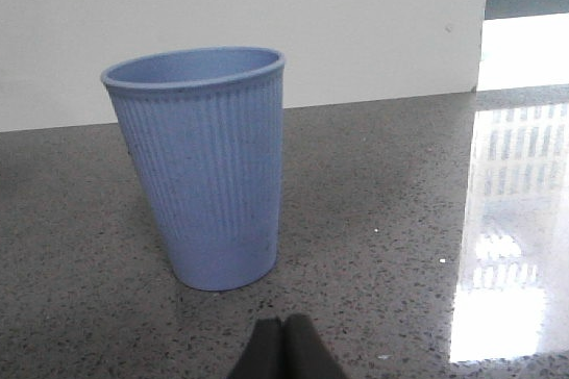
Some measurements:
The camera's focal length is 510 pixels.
<question>Does the pale blue ribbed cup measure less than 10 centimetres from side to side? Reply YES or NO.</question>
<answer>YES.</answer>
<question>What's your best estimate of how long the pale blue ribbed cup is? A rough figure will do.</question>
<answer>Around 13 centimetres, longest side.</answer>
<question>how far away is the pale blue ribbed cup from the camera in this shot
A rough figure will do.</question>
<answer>Estimated at 22 centimetres.</answer>
